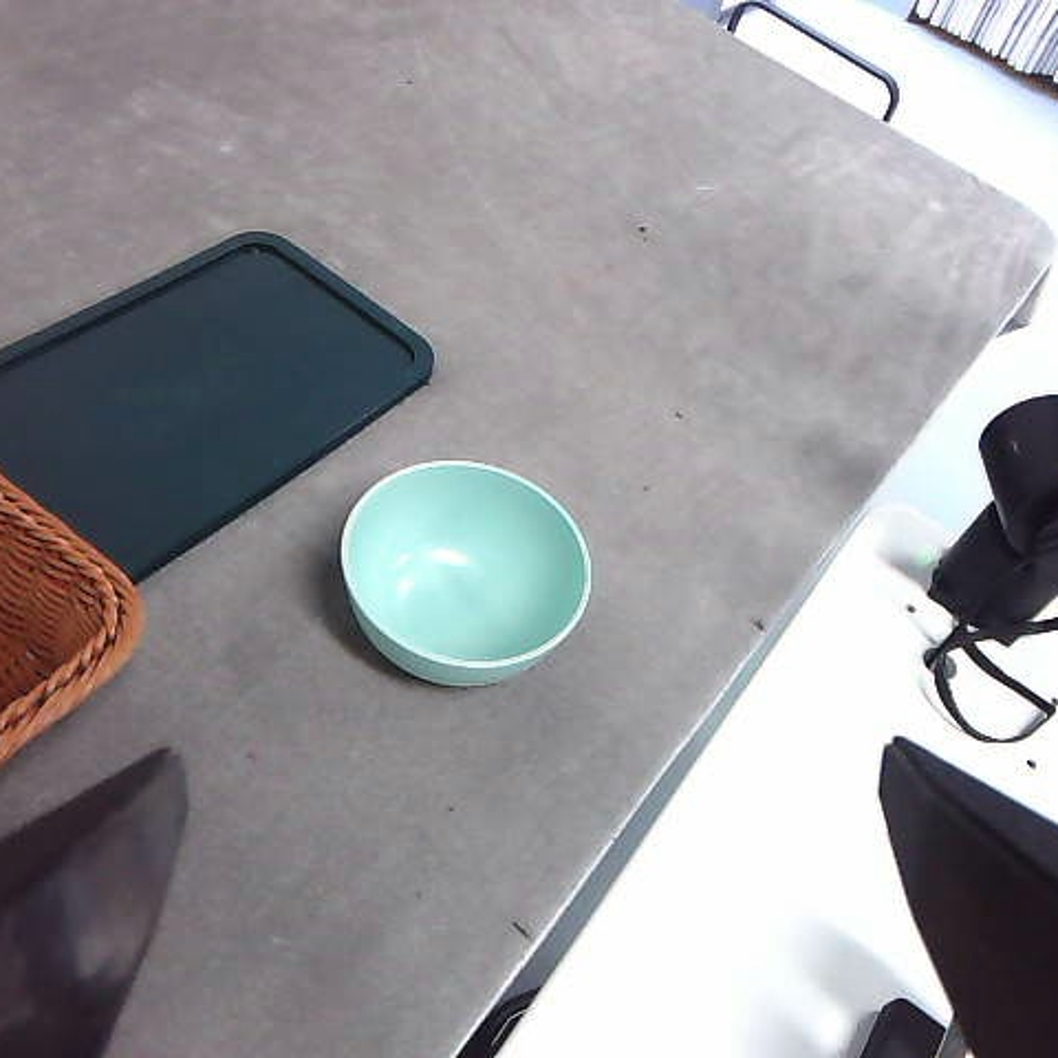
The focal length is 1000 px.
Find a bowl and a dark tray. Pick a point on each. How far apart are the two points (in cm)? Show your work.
Bowl: at (463, 560), depth ≈ 52.3 cm
Dark tray: at (179, 397), depth ≈ 56.0 cm
Gap across the image ≈ 18.5 cm
Depth gap = 56.0 − 52.3 = 3.7 cm
Total distance = √(gap across the image² + depth gap²) = √(18.5² + 3.7²) = 18.9 cm
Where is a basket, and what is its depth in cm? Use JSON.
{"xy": [51, 616], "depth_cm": 43.3}
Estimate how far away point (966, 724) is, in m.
0.542
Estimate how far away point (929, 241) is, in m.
0.863
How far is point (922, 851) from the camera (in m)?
0.109
